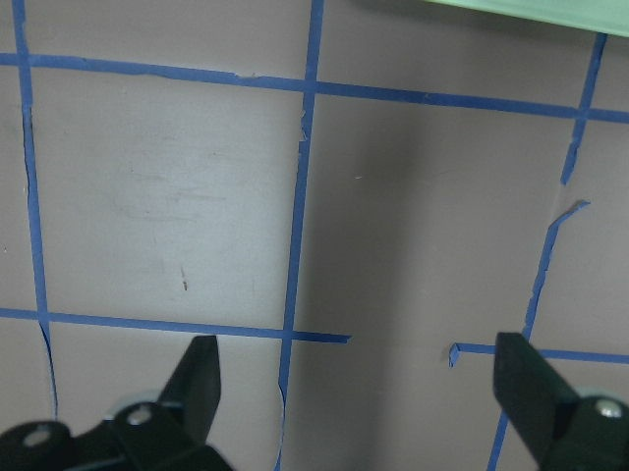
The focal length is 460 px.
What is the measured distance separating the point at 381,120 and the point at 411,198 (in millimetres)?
76

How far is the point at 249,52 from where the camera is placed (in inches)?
14.96

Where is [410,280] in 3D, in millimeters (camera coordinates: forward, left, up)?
(445, -85, -45)

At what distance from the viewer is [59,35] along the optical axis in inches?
14.69

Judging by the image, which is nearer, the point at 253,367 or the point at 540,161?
the point at 540,161

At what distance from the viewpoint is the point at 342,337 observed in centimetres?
46.2

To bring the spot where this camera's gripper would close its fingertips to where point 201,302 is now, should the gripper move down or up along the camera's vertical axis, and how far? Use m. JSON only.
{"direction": "down", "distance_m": 0.029}

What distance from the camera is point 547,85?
393 millimetres

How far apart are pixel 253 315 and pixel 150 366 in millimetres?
121

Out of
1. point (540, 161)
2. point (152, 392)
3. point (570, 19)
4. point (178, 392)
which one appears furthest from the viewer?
point (152, 392)

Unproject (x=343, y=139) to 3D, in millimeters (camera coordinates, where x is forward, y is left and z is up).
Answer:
(403, -18, 82)

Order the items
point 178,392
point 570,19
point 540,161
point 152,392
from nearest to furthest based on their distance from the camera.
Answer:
point 178,392 → point 570,19 → point 540,161 → point 152,392

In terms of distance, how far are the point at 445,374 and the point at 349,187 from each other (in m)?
0.224

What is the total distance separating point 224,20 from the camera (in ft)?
1.222

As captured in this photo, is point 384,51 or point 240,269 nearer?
point 384,51

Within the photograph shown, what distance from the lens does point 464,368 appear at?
0.476 metres

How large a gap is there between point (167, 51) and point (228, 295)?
0.224m

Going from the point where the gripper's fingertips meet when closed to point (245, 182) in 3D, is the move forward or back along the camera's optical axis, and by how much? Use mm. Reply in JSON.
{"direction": "forward", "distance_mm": 252}

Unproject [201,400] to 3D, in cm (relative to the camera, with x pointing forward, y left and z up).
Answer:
(12.5, 3.3, -4.6)

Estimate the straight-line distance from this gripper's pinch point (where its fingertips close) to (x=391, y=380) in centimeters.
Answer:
34.5

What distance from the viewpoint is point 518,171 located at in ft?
1.361

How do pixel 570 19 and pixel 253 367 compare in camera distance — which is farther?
pixel 253 367

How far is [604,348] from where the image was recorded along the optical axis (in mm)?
473

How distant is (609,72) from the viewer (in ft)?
1.280

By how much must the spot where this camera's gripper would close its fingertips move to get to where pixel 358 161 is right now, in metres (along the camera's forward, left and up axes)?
(0.250, -0.020, 0.103)

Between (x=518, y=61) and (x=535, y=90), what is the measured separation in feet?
0.097

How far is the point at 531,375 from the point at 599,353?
43.5cm
